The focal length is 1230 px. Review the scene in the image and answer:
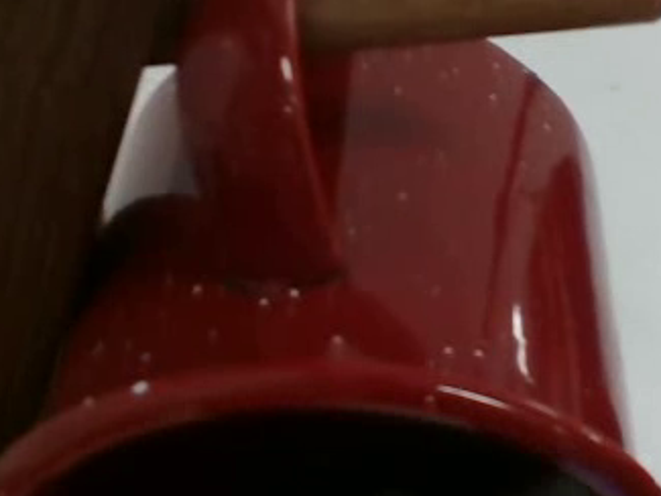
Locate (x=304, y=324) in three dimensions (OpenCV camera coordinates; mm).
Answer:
(-3, 9, 146)

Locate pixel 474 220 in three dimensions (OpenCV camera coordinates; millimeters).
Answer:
(20, -4, 166)

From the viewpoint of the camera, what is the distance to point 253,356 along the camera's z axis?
0.14 meters

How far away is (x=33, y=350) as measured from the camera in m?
0.18

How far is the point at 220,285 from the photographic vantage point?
0.15 meters

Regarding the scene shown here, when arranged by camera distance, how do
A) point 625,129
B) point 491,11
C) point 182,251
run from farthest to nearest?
point 625,129, point 182,251, point 491,11

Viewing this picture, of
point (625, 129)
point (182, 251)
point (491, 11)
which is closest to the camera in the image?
point (491, 11)

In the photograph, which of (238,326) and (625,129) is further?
(625,129)

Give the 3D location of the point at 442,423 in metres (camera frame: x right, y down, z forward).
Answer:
(0.013, 0.021, 0.146)

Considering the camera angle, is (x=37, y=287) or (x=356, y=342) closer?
(x=356, y=342)

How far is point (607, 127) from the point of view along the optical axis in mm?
389

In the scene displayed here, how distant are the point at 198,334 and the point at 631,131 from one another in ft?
0.90

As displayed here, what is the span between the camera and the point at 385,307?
14.9 centimetres

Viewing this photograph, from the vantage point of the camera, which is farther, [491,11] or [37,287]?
[37,287]

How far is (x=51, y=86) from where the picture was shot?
0.15m

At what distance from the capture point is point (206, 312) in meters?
0.15

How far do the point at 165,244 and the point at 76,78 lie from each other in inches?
1.12

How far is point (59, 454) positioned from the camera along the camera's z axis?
0.488ft

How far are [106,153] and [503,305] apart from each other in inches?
2.08

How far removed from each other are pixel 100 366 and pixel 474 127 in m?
0.07

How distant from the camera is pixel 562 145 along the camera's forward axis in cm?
19.6

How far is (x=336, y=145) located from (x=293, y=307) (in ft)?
0.10
